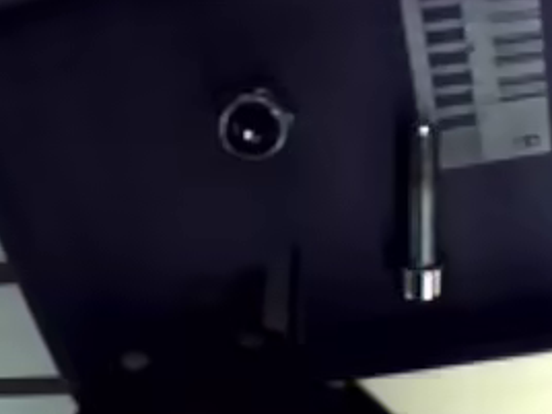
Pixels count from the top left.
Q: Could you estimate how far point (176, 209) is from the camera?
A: 226mm
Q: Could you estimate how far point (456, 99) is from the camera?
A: 204mm
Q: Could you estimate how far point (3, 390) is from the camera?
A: 285mm
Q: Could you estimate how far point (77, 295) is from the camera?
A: 233mm
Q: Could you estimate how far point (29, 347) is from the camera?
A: 269mm
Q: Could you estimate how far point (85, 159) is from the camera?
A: 220mm
